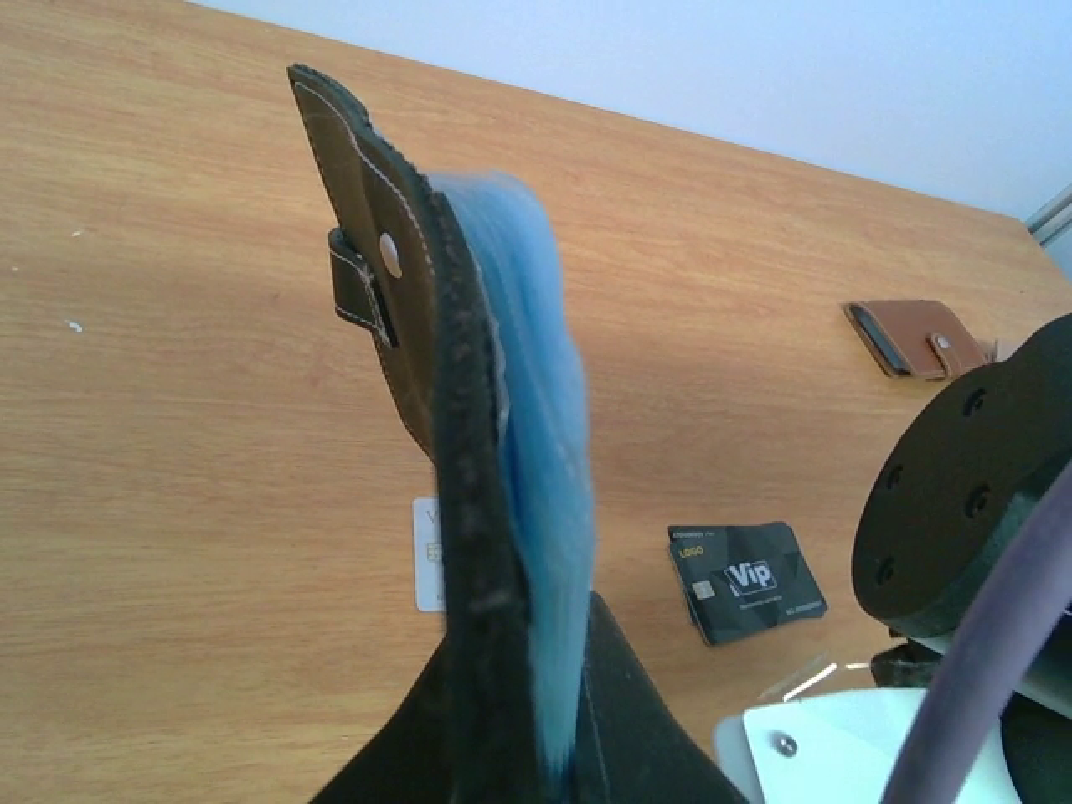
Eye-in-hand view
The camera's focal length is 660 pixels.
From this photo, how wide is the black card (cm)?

6

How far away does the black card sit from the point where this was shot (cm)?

35

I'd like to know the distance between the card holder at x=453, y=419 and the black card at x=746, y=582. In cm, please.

32

